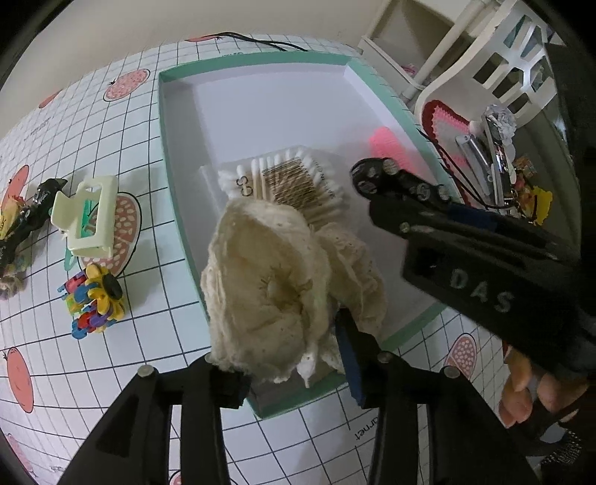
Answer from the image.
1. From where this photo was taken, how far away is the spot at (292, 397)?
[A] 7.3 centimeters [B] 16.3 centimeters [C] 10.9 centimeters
C
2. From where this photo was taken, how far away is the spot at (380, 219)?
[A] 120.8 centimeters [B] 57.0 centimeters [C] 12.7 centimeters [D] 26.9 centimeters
C
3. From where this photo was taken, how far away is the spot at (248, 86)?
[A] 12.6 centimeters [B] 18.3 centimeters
B
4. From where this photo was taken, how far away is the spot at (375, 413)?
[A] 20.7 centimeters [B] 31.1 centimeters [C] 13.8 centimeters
C
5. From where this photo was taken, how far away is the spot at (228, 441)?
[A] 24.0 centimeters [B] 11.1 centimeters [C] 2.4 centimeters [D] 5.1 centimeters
B
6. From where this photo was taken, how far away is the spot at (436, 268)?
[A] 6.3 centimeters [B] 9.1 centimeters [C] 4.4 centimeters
A
